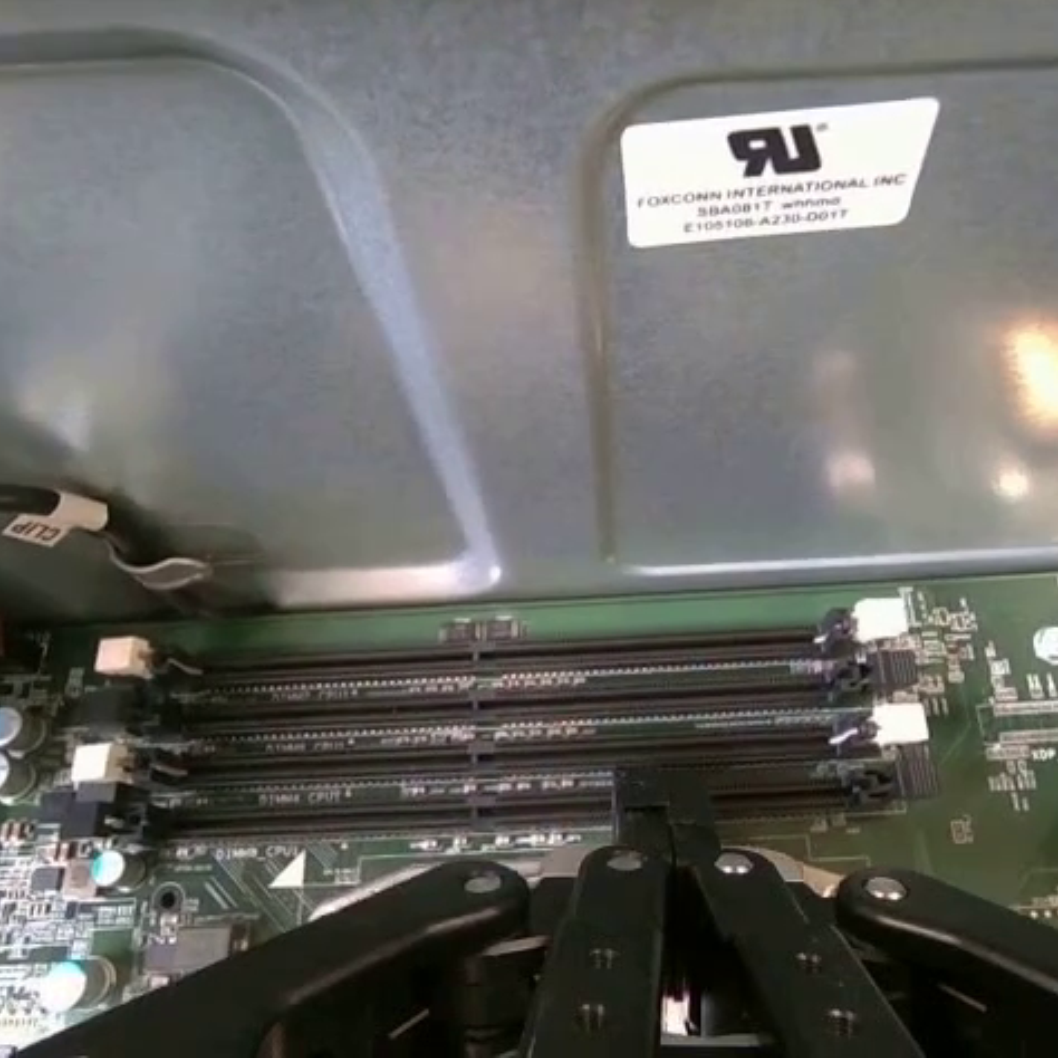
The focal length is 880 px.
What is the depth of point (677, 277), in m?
0.102
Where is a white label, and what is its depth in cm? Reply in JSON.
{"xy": [795, 170], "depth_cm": 8.8}
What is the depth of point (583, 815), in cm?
16.9
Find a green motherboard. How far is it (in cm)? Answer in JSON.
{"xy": [1014, 811], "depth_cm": 16.7}
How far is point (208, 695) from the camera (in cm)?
18.0
